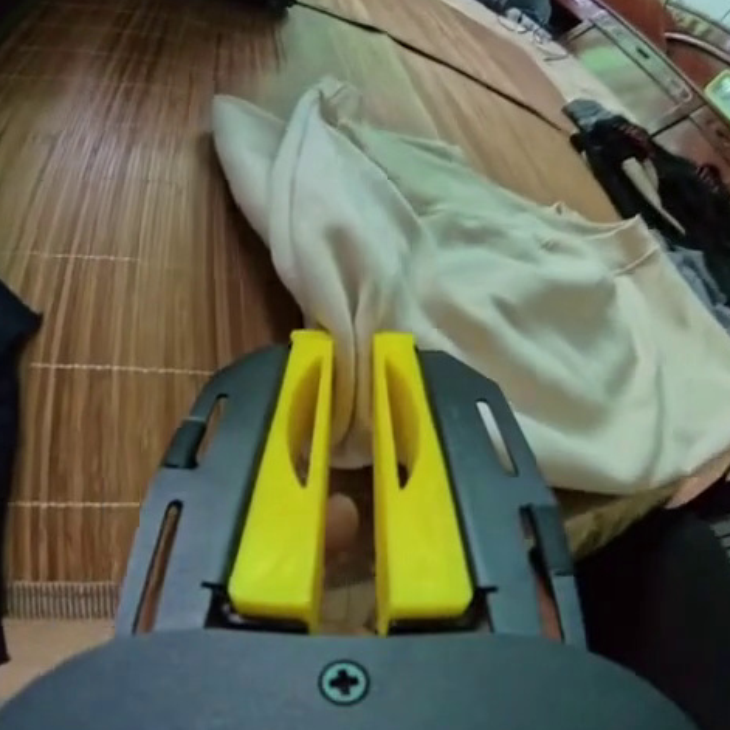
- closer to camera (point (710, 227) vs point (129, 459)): point (129, 459)
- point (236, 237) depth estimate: 26.9 inches
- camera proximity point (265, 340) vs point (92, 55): point (265, 340)
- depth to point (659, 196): 75.2 inches
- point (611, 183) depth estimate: 74.0 inches
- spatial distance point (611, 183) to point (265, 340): 81.4 inches
